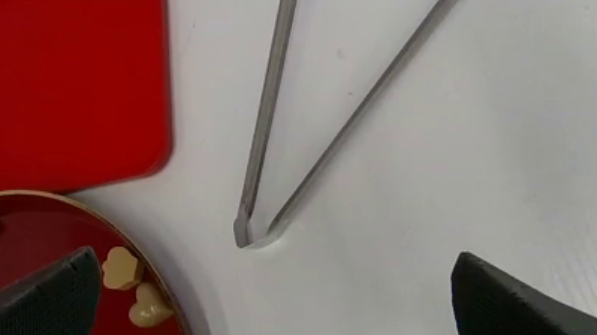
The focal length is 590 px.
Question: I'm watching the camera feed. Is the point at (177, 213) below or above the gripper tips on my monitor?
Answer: Above.

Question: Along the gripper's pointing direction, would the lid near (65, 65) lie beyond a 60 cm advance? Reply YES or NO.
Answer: NO.

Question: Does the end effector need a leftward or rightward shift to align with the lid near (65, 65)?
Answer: left

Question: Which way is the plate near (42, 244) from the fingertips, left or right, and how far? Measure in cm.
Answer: left: 17.0

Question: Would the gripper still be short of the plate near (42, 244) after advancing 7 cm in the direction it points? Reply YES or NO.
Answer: YES.

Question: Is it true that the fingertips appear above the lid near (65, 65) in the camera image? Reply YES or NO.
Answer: NO.

